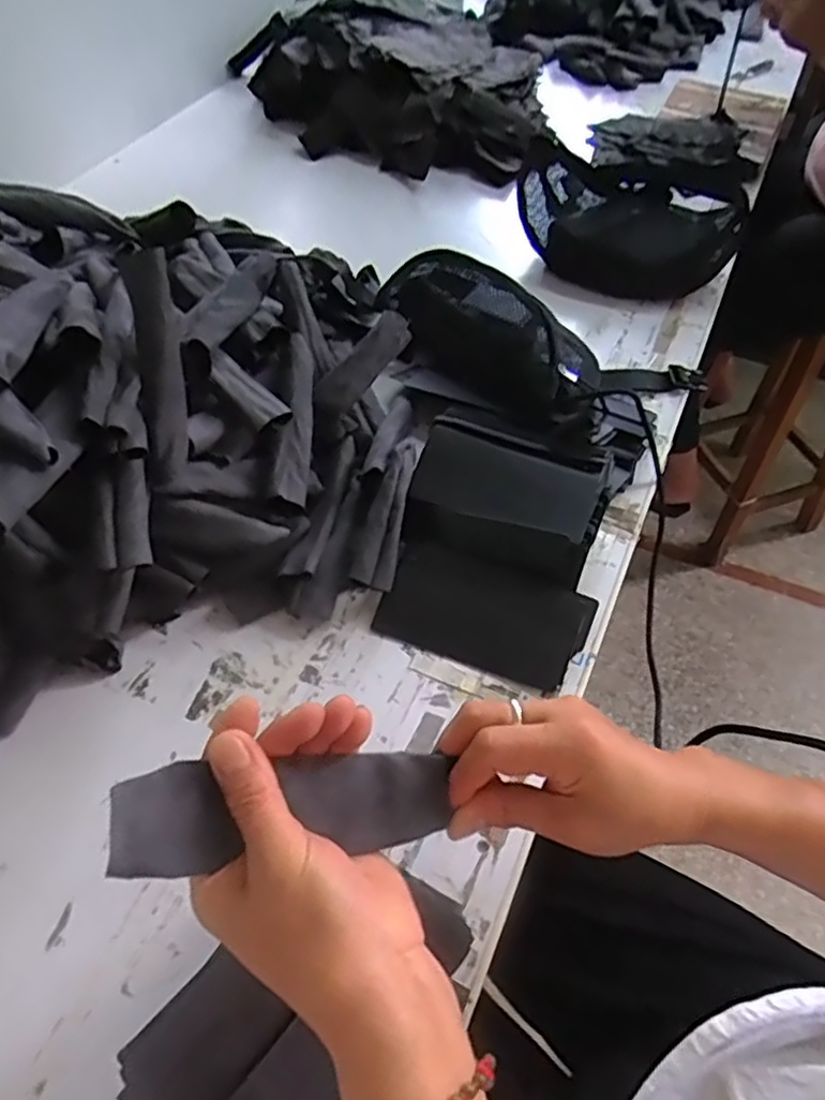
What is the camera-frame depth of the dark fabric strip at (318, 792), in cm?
31.2
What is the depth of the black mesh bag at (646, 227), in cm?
86.6
